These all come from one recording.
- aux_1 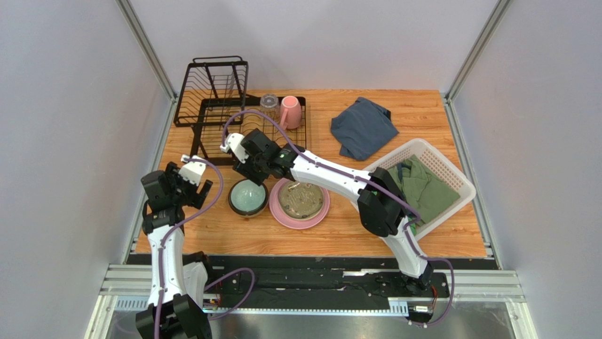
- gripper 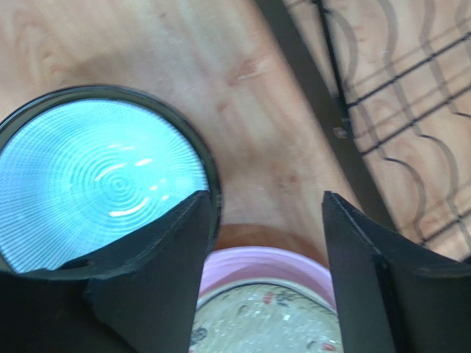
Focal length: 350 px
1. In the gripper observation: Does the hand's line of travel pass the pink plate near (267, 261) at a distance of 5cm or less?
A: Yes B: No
B
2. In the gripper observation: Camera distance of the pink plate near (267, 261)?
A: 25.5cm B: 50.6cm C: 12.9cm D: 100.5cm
A
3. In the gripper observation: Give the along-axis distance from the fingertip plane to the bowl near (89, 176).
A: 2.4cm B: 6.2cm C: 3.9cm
C
